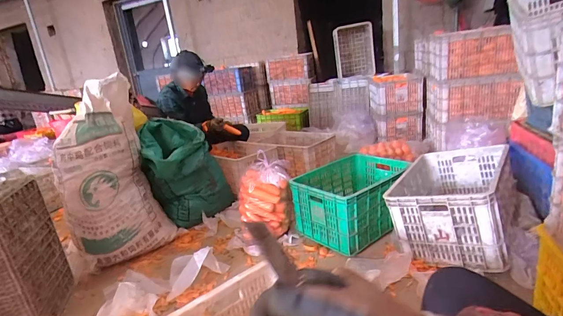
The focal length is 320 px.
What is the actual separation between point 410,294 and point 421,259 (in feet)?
0.512

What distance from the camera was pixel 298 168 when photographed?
217.3cm

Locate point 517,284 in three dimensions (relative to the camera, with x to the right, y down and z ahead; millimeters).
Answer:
(759, 406, 1033)

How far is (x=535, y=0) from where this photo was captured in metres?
1.218

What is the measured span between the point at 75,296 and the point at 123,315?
31.2 cm

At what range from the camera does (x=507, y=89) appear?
6.003 feet

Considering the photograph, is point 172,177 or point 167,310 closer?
point 167,310

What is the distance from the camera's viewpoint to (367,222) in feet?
4.418

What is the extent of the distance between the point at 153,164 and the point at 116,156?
0.585ft

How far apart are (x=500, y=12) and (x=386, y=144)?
50.78 inches

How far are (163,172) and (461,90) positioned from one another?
171.0 cm

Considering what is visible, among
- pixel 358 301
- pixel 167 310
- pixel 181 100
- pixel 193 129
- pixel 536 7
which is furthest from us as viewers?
pixel 181 100

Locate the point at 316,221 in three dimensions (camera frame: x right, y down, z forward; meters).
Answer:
(0.149, 0.268, 1.363)

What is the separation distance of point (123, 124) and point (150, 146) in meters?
0.245

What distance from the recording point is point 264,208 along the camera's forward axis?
1.378 meters

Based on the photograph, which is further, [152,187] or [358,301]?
[152,187]

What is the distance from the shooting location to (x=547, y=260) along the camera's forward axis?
0.823 m

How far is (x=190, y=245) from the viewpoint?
1503 millimetres

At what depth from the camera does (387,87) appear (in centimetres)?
235.2

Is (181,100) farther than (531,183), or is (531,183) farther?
(181,100)

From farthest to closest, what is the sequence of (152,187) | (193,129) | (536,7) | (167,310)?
(193,129) → (152,187) → (536,7) → (167,310)

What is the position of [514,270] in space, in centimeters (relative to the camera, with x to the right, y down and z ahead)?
(76.2, 36.9, 105.1)

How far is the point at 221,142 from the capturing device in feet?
7.278
